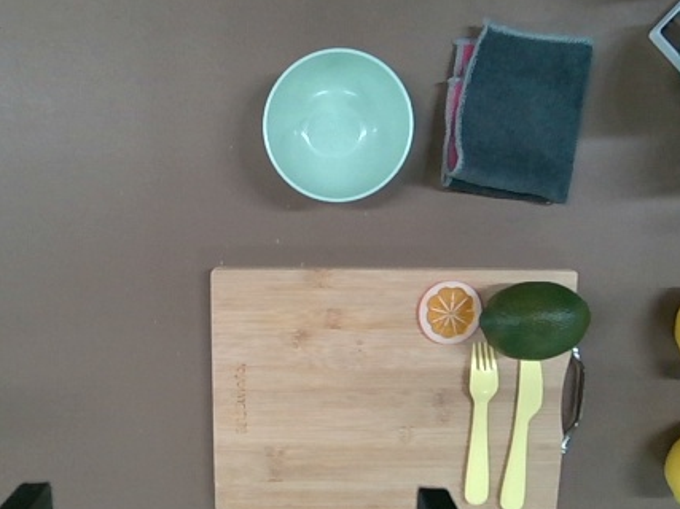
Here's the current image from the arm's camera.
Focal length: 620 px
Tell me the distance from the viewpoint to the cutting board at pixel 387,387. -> Roughly 0.575 meters.
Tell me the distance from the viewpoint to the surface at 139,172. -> Roughly 0.544 meters.
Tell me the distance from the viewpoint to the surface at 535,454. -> Roughly 0.596 meters.
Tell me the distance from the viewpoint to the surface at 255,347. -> Roughly 0.559 meters.
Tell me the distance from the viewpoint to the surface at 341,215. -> Roughly 0.564 meters.
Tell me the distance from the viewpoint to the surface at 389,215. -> Roughly 0.568 meters.
